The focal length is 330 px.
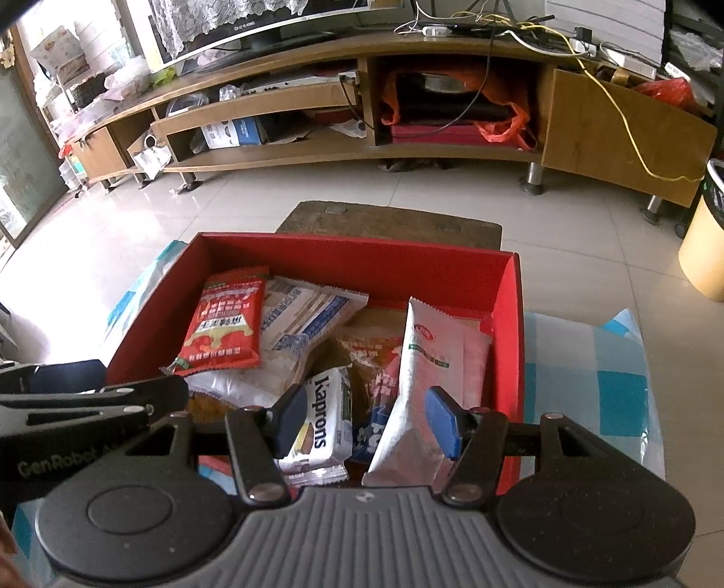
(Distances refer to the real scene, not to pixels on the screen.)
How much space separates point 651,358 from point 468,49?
70.1 cm

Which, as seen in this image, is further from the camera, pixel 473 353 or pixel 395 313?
pixel 395 313

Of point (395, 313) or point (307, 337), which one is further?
point (395, 313)

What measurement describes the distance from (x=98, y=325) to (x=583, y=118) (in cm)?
128.5

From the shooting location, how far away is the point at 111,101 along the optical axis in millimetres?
827

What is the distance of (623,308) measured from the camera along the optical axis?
1.768 ft

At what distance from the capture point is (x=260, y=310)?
24.8cm

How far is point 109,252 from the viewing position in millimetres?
940

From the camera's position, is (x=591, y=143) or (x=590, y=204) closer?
(x=591, y=143)

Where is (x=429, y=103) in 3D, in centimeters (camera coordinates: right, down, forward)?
(15.0, -48.7, 66.2)

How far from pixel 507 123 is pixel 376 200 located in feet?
1.24

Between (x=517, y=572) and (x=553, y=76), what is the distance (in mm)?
747

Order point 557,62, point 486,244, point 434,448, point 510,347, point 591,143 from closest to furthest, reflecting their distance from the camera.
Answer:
point 434,448 < point 510,347 < point 486,244 < point 557,62 < point 591,143

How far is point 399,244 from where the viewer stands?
24.5 centimetres

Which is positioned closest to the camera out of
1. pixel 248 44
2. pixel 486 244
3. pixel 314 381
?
pixel 314 381

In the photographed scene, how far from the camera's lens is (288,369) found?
0.21 metres

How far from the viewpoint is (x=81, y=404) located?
0.261 feet

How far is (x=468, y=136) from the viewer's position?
0.67 meters

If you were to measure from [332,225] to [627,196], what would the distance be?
3.013 ft

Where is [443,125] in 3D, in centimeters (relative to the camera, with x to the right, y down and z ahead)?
(17.9, -42.9, 67.0)

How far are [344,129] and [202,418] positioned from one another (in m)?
0.86

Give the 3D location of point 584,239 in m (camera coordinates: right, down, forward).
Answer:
(0.514, -0.175, 0.657)

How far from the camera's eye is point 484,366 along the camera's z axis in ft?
0.75
